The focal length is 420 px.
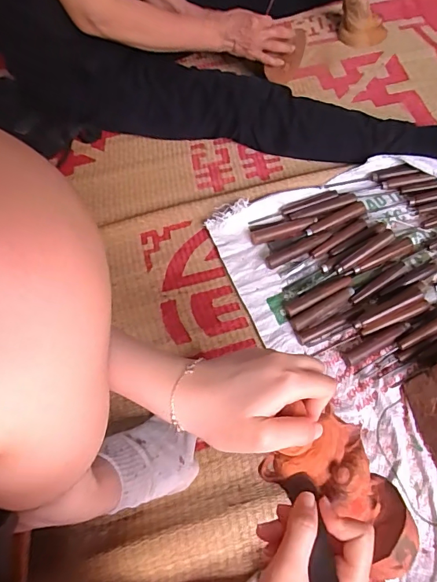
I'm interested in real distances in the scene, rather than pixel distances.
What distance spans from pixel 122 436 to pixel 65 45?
0.66m

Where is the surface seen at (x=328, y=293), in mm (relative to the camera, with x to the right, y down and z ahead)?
(171, 5, 615)

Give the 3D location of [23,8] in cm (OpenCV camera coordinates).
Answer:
(-31.0, -46.2, 73.3)

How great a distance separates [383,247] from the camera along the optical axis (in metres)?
0.63

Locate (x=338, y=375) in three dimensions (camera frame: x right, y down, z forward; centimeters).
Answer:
(16.9, 11.8, 55.5)

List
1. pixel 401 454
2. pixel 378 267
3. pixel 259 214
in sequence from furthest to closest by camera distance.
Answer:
pixel 259 214
pixel 378 267
pixel 401 454

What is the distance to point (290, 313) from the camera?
0.61 meters

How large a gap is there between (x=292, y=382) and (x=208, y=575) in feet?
1.05

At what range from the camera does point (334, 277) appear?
2.065 ft

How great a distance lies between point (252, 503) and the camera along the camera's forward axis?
1.613 ft

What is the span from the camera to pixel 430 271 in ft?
1.94

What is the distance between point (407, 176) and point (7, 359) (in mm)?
718

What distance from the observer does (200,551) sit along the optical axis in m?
0.48

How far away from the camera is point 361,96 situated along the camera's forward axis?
2.829 ft

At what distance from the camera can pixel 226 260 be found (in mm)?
686

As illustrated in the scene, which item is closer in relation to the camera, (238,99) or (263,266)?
(263,266)

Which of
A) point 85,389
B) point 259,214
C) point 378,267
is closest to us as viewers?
point 85,389

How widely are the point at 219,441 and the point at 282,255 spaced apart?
405 mm

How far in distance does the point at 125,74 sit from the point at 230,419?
706 millimetres

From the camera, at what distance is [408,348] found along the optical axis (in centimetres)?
54.3

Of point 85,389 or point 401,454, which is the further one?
point 401,454

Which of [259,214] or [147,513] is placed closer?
[147,513]

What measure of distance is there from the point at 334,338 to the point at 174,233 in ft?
1.10
